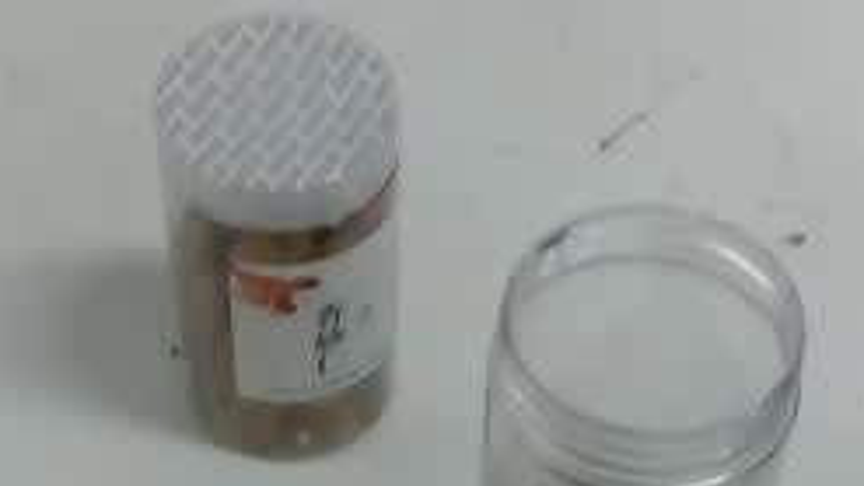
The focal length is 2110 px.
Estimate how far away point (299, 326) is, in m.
0.566
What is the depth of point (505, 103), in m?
0.701
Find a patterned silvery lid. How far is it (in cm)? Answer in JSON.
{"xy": [274, 110], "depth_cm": 54.0}
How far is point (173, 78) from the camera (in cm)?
54.6
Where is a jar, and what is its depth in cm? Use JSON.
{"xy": [648, 347], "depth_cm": 43.3}
